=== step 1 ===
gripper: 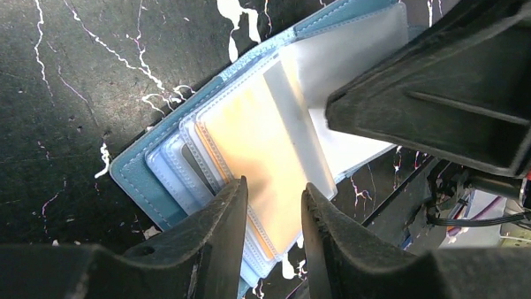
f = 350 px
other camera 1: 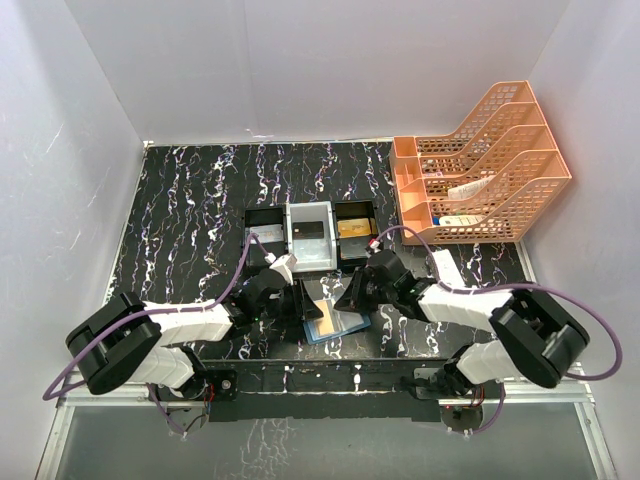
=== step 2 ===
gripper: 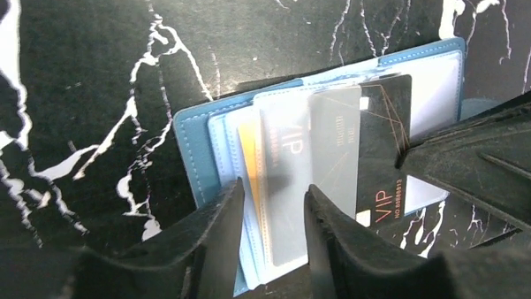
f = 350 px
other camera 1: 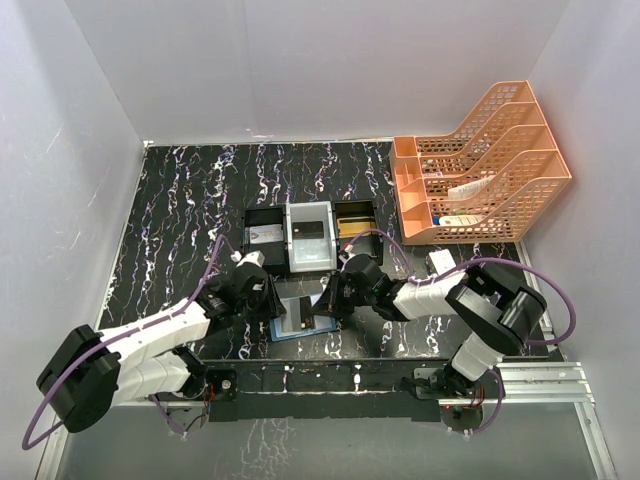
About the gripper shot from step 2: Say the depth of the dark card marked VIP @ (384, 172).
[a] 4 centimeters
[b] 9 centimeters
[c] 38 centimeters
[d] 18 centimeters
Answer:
[d] 18 centimeters
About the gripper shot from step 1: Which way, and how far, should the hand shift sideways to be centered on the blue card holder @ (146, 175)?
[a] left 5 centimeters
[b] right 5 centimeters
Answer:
[a] left 5 centimeters
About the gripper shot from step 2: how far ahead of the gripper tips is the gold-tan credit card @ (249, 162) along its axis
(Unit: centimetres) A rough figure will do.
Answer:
1 centimeter
